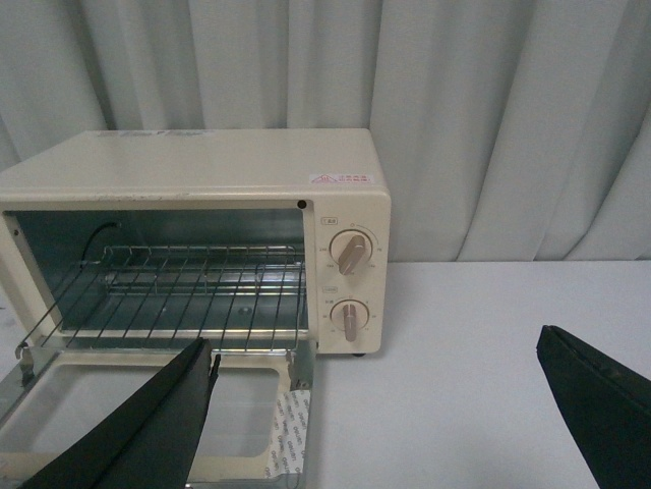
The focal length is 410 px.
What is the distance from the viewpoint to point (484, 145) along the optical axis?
516 mm

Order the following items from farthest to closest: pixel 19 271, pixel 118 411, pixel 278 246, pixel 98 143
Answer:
1. pixel 278 246
2. pixel 98 143
3. pixel 19 271
4. pixel 118 411

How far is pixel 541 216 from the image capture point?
550mm

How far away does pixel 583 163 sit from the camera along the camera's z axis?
515mm

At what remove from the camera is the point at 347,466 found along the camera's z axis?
344 mm

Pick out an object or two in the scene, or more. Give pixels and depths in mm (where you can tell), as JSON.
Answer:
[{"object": "lowered door", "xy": [254, 406], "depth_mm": 395}, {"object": "oven", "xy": [203, 179]}]

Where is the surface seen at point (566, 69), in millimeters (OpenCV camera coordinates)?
(259, -194, 433)

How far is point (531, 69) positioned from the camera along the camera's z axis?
1.436ft

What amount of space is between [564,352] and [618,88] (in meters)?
0.513

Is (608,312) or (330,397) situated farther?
(608,312)

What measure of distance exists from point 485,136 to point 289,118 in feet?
0.811

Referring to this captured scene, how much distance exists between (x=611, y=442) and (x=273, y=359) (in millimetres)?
381

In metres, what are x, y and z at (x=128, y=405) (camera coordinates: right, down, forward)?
(-0.037, 0.029, 0.075)

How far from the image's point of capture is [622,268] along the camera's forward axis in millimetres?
600

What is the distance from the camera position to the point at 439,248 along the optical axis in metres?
0.607

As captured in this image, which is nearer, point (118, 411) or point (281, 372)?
point (118, 411)

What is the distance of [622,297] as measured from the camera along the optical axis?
54.3 centimetres

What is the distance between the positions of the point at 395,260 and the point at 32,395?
0.475 meters
